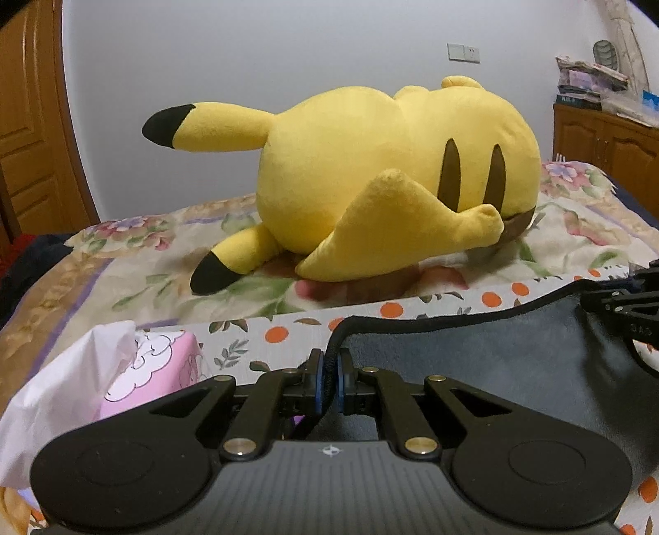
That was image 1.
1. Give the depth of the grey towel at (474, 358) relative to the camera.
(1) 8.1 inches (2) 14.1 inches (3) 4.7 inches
1
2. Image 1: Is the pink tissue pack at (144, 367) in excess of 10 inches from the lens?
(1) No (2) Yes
1
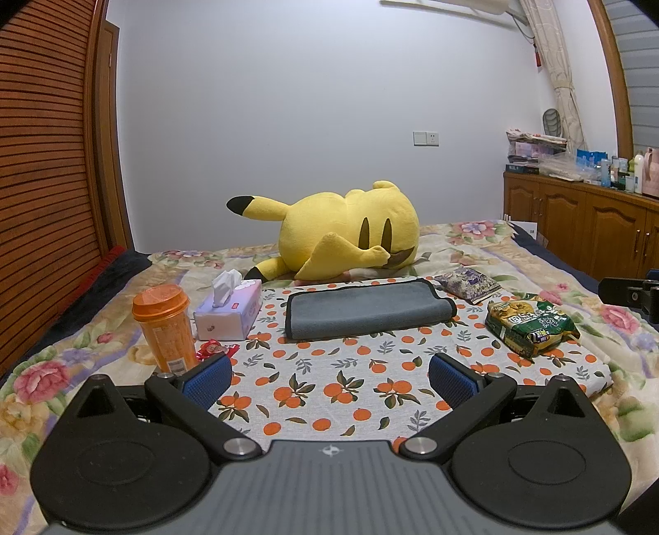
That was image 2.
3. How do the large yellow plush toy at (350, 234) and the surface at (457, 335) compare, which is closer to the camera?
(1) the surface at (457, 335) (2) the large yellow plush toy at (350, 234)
1
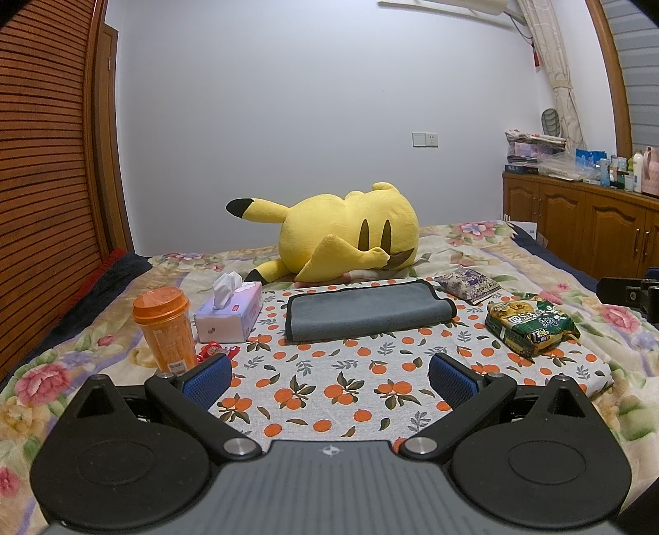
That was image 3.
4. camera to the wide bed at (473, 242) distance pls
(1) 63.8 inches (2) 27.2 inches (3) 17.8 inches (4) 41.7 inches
4
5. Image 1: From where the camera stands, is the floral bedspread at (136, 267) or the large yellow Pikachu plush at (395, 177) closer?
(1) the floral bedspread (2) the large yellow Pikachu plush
2
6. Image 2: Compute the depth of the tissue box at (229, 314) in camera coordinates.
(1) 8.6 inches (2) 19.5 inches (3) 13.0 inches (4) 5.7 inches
2
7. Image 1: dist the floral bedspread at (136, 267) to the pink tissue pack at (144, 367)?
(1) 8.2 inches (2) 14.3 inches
2
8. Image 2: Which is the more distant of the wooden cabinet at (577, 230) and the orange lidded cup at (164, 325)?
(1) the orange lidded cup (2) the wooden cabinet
2
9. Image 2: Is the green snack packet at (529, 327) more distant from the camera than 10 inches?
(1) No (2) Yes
2
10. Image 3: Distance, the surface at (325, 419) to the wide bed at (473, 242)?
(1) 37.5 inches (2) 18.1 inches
1
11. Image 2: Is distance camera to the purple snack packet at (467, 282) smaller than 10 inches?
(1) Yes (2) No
2
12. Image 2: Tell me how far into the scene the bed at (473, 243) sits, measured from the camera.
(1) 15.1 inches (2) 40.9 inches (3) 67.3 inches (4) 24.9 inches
2
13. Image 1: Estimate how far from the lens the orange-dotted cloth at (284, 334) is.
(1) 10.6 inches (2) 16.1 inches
1
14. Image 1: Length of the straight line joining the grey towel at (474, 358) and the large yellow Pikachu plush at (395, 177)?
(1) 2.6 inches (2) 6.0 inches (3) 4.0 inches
2
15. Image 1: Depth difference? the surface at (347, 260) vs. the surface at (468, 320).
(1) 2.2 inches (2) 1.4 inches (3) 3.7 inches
1
